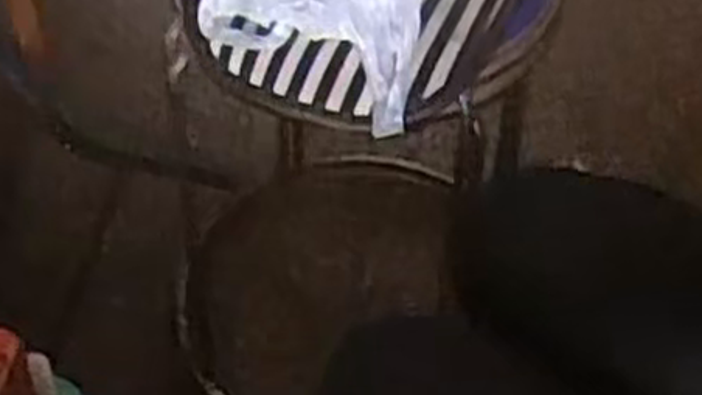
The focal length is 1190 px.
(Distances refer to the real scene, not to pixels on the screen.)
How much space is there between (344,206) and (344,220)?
15 millimetres

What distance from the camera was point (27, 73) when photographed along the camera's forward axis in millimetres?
1149

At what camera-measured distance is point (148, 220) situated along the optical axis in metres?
1.28

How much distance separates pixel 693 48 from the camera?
141.6 cm

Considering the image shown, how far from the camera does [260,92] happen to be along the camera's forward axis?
0.81 metres

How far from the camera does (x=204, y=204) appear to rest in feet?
4.24

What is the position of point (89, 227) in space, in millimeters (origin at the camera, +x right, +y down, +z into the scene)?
(-274, 31, 1267)

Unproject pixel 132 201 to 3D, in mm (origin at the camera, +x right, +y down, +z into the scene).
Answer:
(-229, 3, 1265)

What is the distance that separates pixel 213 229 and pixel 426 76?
56.1 cm

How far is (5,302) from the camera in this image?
4.216 feet

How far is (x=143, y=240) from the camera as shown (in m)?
1.29

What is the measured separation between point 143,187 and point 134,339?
19.2 centimetres

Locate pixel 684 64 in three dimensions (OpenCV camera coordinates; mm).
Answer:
(398, -159, 1412)

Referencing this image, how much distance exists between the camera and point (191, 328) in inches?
46.15

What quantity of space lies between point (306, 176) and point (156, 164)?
6.46 inches

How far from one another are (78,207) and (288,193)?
8.75 inches

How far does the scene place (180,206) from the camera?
1285 millimetres

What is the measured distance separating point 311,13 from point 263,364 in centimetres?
49.8
